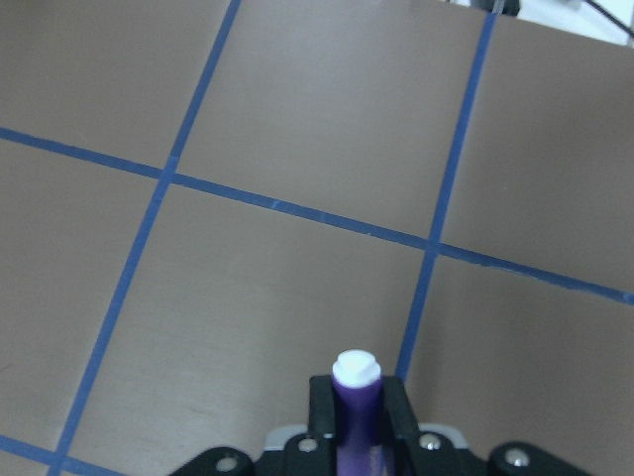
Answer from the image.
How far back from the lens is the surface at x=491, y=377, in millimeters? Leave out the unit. 373
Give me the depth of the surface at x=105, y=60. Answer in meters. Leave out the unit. 0.467
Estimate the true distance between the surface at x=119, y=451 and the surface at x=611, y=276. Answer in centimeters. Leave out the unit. 43.4
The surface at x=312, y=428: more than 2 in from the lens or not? yes
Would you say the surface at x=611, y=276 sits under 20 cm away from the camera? no
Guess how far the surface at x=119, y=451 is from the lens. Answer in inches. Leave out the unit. 14.2
